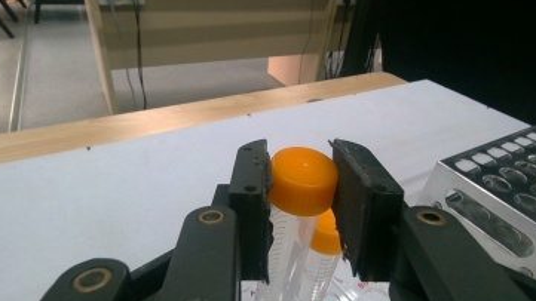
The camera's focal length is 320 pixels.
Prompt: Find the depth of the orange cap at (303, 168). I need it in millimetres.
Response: 102 millimetres

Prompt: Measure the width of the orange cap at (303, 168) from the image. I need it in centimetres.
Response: 1.9 centimetres

